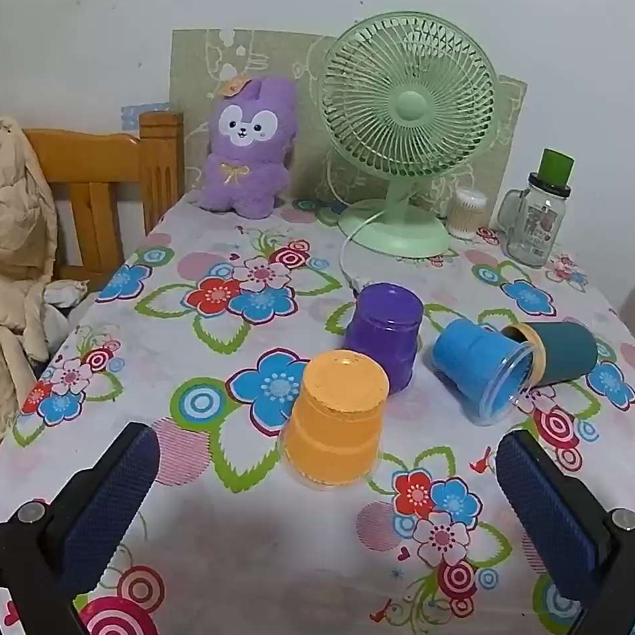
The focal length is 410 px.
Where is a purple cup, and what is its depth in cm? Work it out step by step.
Position in the image: (384, 327)
Opposite edges: (347, 328), (416, 344)
Span in pixels = √((416 − 347)² + (344 − 328)²) = 71 px
Physical span ≈ 5.6 cm
Depth = focal length × physical span ÷ span in pixels = 410 × 5.6 ÷ 71 = 32.3 cm
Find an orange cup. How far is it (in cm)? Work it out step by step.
Position in the image: (329, 440)
Opposite edges: (294, 404), (380, 432)
Span in pixels = √((380 − 294)² + (432 − 404)²) = 90 px
Physical span ≈ 5.7 cm
Depth = focal length × physical span ÷ span in pixels = 410 × 5.7 ÷ 90 = 26.0 cm
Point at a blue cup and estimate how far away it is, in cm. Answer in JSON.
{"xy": [487, 366], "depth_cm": 30.4}
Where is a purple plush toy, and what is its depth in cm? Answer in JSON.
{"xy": [255, 124], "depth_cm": 54.6}
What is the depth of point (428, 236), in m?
0.579
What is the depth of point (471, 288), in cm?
51.4
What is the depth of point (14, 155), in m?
0.522
